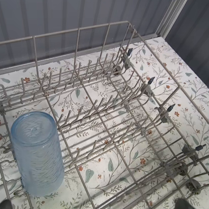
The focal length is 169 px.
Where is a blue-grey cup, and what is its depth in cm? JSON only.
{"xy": [37, 154], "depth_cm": 24.3}
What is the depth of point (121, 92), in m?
0.545
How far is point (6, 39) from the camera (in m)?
0.467
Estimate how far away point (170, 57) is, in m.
0.692
